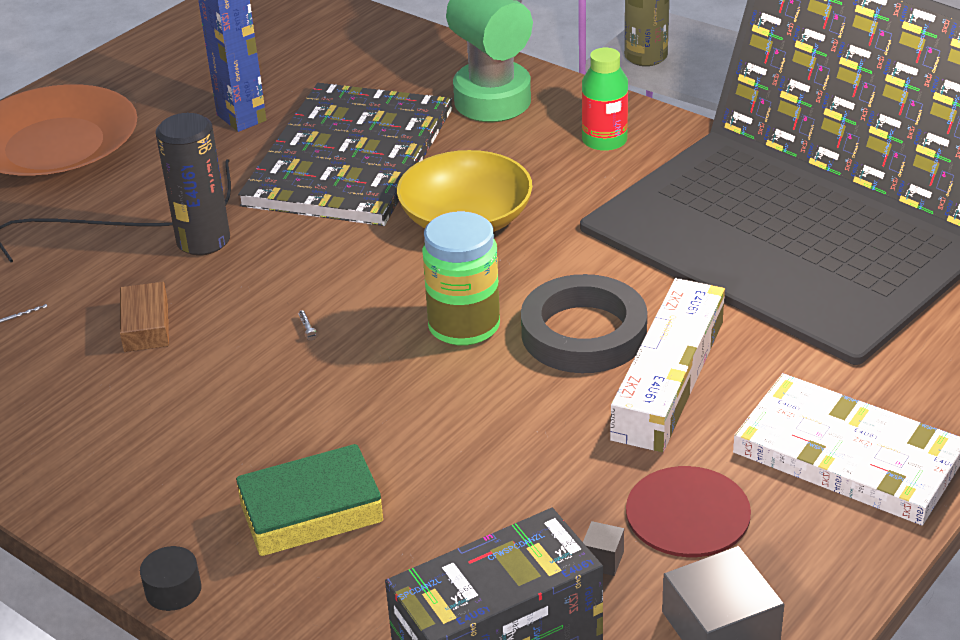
### Depth estimate for the cap seen at (170,578), please.
about 126 centimeters

### I want to know how far the jar seen at (461,278) is from the camera.
about 145 centimeters

### distance from camera to the box seen at (667,365)?
about 141 centimeters

### If you stretched a string from the cap seen at (170,578) straight to the box seen at (667,365), how long would it be?
about 45 centimeters

### Check if the point at (721,176) is closer to camera than the coaster seen at (688,511).
no

### If I'm looking through this camera, how far away is the point at (614,575)?
about 128 centimeters

### Now find how far the coaster seen at (688,511) is from the jar seen at (461,278).
about 29 centimeters

### Find the depth of the point at (821,198).
about 164 centimeters

